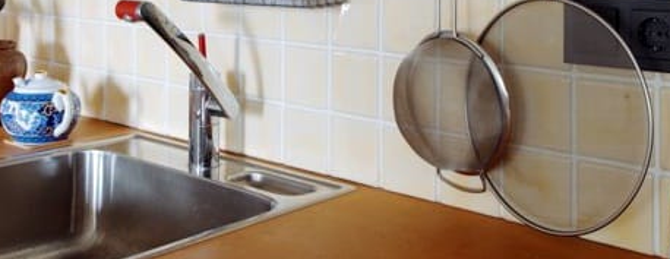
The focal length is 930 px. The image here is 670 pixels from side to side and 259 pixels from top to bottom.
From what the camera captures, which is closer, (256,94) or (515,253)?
(515,253)

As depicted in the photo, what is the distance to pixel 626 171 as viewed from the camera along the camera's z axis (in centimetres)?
110

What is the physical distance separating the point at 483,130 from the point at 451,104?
6cm

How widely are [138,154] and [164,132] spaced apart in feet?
0.45

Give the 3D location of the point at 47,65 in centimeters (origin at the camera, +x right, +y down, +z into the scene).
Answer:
(-62, -14, 195)

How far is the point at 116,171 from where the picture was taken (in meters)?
1.58

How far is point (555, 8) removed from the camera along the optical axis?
1135 mm

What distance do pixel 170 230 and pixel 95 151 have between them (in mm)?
237

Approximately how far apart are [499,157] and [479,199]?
80mm

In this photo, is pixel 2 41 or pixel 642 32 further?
pixel 2 41

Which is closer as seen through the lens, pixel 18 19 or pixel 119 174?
pixel 119 174

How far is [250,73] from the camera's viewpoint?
1.54m

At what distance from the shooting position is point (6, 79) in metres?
1.74

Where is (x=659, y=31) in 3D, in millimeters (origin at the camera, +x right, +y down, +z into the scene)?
(360, -110, 1079)

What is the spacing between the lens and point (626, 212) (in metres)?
1.14

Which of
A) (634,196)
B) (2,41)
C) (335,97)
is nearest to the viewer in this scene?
(634,196)

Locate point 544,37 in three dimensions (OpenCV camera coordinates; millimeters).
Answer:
(252, -111, 1152)

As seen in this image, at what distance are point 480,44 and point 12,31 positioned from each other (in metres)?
1.22

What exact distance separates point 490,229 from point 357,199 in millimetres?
208

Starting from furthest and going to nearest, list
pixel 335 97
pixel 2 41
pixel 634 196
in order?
pixel 2 41 → pixel 335 97 → pixel 634 196

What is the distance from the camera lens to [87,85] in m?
1.88

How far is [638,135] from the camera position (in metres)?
1.09

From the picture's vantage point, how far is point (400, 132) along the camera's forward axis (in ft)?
4.37
